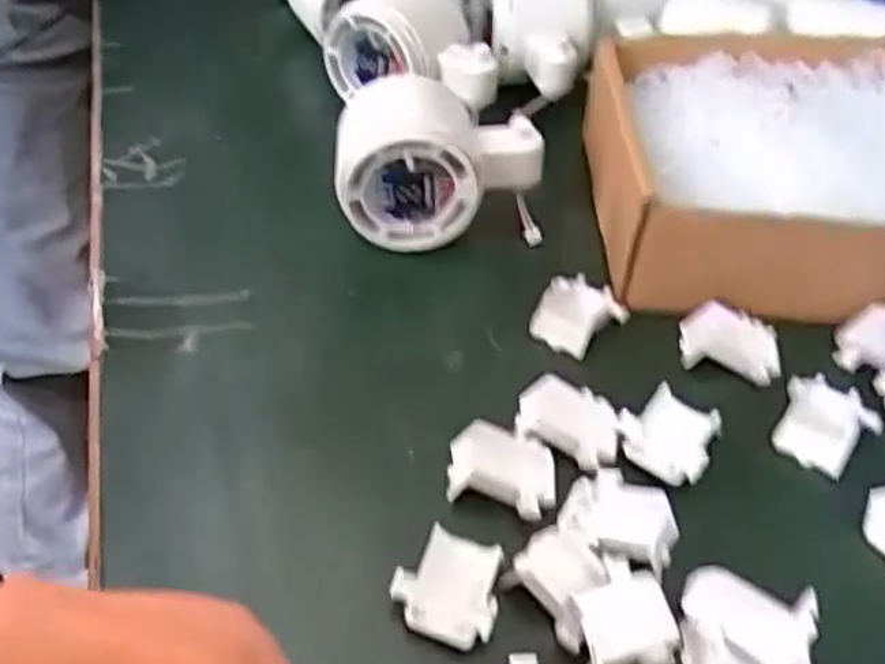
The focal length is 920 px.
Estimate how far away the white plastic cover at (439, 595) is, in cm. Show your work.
Edge pixels: (392, 576), (497, 615)
Actual size ≈ 3.2 cm
Size in pixels = sqrt((497 - 392)^2 + (615 - 576)^2) = 112 px
Depth = focal length * actual size / size in pixels = 920 * 3.2 / 112 = 26.3 cm
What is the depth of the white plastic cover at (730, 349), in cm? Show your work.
Edge pixels: (679, 330), (780, 354)
Actual size ≈ 3.9 cm
Size in pixels = sqrt((780 - 679)^2 + (354 - 330)^2) = 104 px
Depth = focal length * actual size / size in pixels = 920 * 3.9 / 104 = 34.5 cm
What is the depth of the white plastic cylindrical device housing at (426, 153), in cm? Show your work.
Edge pixels: (333, 163), (543, 163)
Actual size ≈ 8.9 cm
Size in pixels = 543 - 333 = 210 px
Depth = focal length * actual size / size in pixels = 920 * 8.9 / 210 = 39.0 cm
